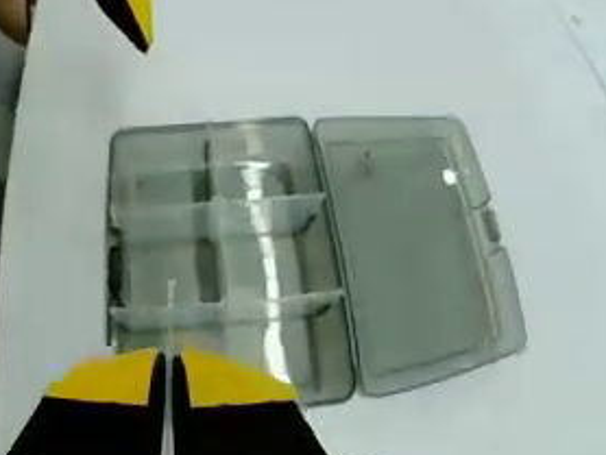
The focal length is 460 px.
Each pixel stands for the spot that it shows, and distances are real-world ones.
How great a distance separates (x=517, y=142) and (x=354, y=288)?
0.21 m

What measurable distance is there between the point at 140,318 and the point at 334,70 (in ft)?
0.77

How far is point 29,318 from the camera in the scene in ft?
0.77

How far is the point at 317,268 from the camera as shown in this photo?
0.27m

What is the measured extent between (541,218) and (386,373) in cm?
18.9

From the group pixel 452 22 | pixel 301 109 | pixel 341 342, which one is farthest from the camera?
pixel 452 22

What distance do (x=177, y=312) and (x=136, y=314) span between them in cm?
3.1

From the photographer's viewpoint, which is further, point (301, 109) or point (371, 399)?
point (301, 109)

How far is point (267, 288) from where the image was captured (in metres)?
0.27

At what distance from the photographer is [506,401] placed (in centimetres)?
27.7

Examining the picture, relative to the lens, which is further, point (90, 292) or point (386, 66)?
point (386, 66)

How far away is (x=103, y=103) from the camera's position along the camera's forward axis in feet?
0.98

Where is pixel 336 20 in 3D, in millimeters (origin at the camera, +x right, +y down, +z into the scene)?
(36, -175, 371)

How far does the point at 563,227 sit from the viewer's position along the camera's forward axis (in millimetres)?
336

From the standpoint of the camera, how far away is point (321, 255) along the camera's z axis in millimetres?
265

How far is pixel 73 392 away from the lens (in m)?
0.08

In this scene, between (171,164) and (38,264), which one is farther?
(171,164)

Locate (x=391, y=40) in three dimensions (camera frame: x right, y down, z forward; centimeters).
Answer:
(8.3, -15.6, 37.4)

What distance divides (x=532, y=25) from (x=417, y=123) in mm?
264

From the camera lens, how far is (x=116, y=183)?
25.3 centimetres

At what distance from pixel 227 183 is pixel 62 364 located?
15.2 centimetres

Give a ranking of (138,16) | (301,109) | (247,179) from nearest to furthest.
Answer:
(138,16) → (247,179) → (301,109)

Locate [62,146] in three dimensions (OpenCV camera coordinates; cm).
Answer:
(-16.3, -5.3, 28.0)
